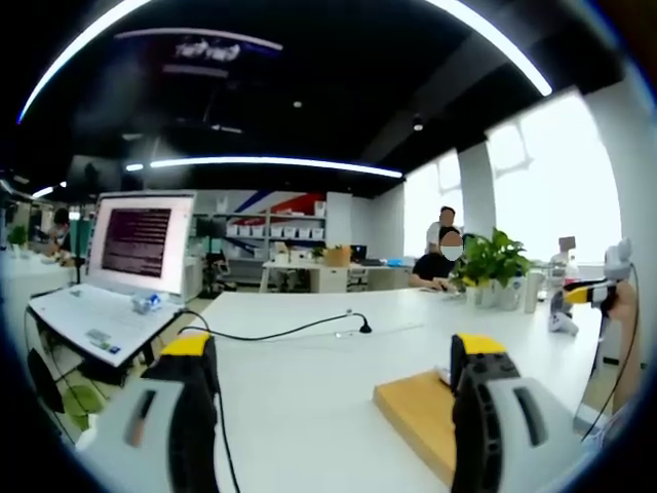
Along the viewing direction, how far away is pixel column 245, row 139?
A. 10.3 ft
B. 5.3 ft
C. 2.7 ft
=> A
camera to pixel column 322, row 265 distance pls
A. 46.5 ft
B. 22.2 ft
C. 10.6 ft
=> C
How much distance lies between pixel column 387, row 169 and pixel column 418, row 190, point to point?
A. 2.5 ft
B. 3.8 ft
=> A
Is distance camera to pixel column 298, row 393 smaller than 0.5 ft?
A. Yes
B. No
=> B
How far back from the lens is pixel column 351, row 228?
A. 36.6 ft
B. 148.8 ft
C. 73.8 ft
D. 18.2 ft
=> D
